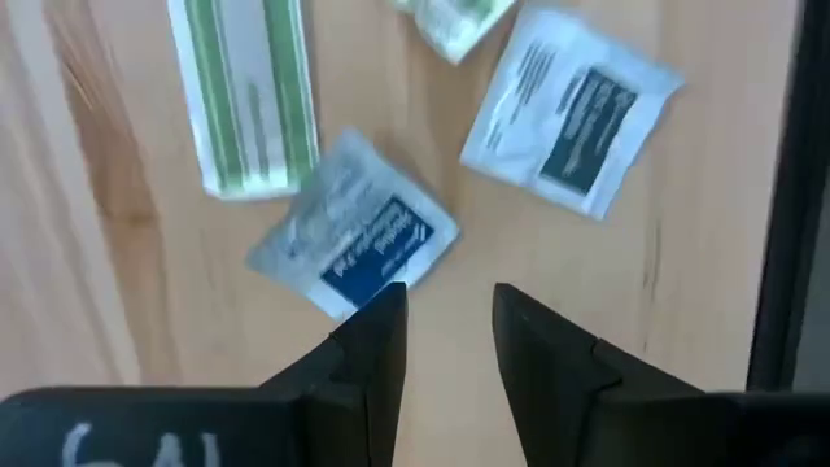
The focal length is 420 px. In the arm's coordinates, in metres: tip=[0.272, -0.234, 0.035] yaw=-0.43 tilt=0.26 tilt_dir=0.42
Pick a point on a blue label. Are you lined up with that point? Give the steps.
Blue label: pixel (393, 238)
Going straight down, the gripper lands at: (429, 277)
Offset right in the image: about -0.013 m
Offset up in the image: about 0.014 m
Image right, in the arm's axes = (cos(yaw), sin(yaw)) = (cos(-0.43), sin(-0.43)) = (0.909, -0.417)
Image up, in the arm's axes = (-sin(yaw), cos(yaw)) = (0.417, 0.909)
Move = offset right * image right + offset up * image up = -0.013 * (0.909, -0.417) + 0.014 * (0.417, 0.909) = (-0.006, 0.018) m
Target = tip + move = (0.272, -0.234) + (-0.006, 0.018) = (0.266, -0.216) m
Distance to move = sqrt((-0.006)^2 + 0.018^2) = 0.019 m
Lined up (within 0.02 m)? 0.019 < 0.02, so yes
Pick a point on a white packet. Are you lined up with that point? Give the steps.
White packet: pixel (577, 95)
Going straight down, the gripper lands at: (429, 277)
Offset right in the image: about 0.047 m
Offset up in the image: about 0.060 m
Image right, in the arm's axes = (cos(yaw), sin(yaw)) = (cos(-0.43), sin(-0.43)) = (0.909, -0.417)
Image up, in the arm's axes = (-sin(yaw), cos(yaw)) = (0.417, 0.909)
Move = offset right * image right + offset up * image up = 0.047 * (0.909, -0.417) + 0.060 * (0.417, 0.909) = (0.068, 0.035) m
Target = tip + move = (0.272, -0.234) + (0.068, 0.035) = (0.340, -0.199) m
Distance to move = sqrt(0.068^2 + 0.035^2) = 0.076 m
Lined up (within 0.02 m)? 0.076 >= 0.02, so no
